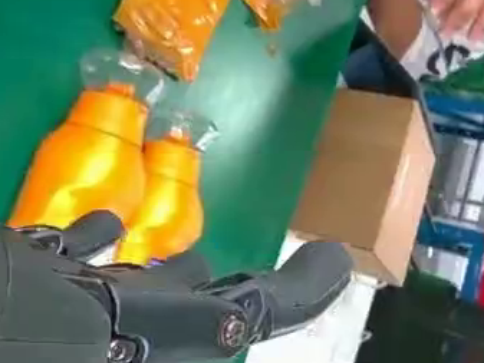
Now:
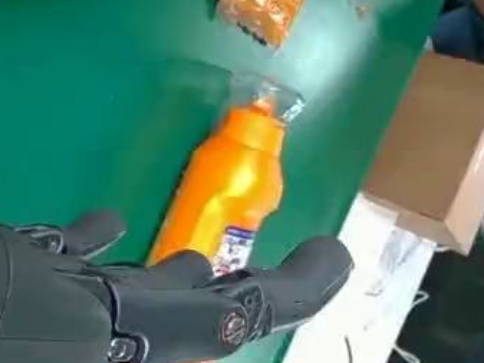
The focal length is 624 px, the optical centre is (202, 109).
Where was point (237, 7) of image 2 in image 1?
[144, 41]
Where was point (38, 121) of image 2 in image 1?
out of view
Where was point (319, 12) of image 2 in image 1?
[229, 49]
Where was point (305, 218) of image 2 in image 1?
[236, 258]
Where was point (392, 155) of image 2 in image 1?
[318, 191]
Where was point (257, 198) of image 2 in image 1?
[178, 228]
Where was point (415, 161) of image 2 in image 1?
[340, 194]
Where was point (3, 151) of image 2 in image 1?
out of view
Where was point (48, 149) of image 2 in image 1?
out of view
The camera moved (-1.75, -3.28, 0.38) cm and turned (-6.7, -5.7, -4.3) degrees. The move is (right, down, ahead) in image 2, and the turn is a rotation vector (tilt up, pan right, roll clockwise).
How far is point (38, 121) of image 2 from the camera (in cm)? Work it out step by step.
In image 1: out of view, so can't triangulate
Depth by eye ≈ 36.3 cm
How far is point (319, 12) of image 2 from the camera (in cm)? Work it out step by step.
In image 1: (229, 49)
Lens distortion: small
With the camera's turn undone = (229, 49) rotated by (6.7, 5.7, 4.3) degrees = (300, -22)
Shift in y = -22 − 12 = -34 px
Pixels from centre = -22 − 109 = -131 px
Depth = (focal length × move down − pixels from centre × move ahead) ÷ shift = (624 × (-3.28) − (-131) × 0.38) ÷ (-34) = (-2046.72 − (-49.78)) ÷ (-34) = -1996.94 ÷ (-34) = 58.7 cm
